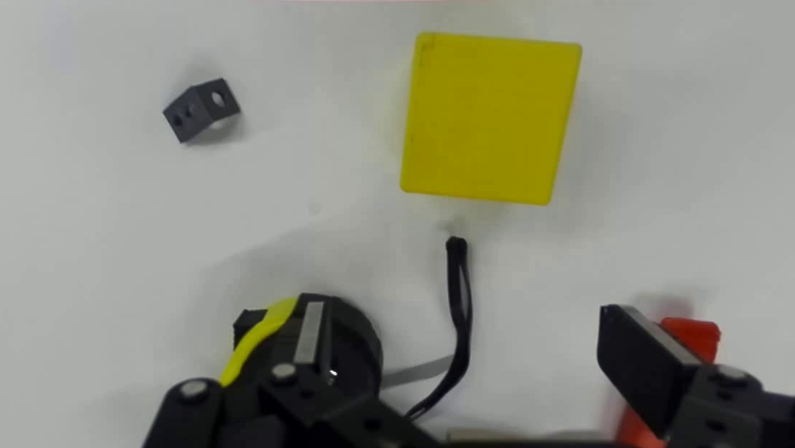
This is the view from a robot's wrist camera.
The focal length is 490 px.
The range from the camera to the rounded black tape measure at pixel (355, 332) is 21.4 cm.
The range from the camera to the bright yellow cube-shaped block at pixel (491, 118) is 15.4 cm.
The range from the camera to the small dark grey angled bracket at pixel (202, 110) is 19.8 cm.
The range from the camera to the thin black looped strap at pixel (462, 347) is 22.9 cm.
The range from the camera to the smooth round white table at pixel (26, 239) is 23.8 cm.
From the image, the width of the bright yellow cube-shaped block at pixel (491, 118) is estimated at 4.9 cm.
